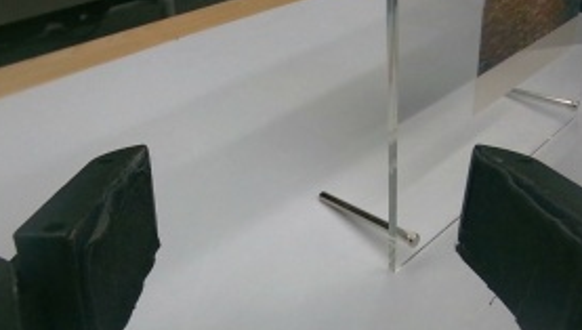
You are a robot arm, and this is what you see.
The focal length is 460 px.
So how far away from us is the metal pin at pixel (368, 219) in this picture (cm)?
27.0 cm.
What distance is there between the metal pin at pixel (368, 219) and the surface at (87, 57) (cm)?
36.3 cm.
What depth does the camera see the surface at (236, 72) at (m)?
0.417 m.
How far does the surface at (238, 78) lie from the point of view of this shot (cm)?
40.8 cm.
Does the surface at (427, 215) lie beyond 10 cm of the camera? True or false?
True.
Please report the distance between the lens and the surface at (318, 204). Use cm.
28.2 cm.
